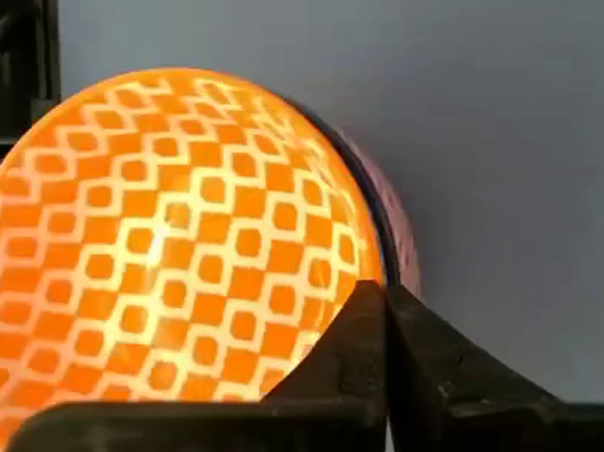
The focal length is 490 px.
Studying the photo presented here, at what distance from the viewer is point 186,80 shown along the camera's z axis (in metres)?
0.114

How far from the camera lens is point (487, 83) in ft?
0.464

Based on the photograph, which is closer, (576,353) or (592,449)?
(592,449)

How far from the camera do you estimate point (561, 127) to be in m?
0.132

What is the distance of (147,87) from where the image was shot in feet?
0.391

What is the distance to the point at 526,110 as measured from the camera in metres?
0.136

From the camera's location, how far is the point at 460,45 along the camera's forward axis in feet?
0.474

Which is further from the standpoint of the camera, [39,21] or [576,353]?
[39,21]

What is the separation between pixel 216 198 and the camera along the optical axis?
14.7 cm

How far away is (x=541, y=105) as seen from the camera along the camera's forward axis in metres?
0.134

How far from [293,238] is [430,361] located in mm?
80

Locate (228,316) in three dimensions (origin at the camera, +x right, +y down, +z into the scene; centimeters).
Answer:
(-2.2, 2.7, 14.8)

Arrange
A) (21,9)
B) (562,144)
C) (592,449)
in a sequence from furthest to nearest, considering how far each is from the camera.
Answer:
(21,9) → (562,144) → (592,449)

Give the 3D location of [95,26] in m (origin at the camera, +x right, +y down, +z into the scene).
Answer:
(-0.097, -0.095, 0.234)

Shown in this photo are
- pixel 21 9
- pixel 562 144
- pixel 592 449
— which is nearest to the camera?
pixel 592 449

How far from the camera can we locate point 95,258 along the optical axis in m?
0.148

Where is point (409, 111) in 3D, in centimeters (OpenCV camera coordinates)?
(3.5, -3.7, 15.5)

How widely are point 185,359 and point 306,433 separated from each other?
12.0 cm

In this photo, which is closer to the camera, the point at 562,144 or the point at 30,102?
the point at 562,144

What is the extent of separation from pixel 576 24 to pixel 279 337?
0.122 meters

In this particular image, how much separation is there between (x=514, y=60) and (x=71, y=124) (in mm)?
124

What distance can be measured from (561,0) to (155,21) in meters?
0.161

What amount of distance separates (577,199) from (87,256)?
143 millimetres
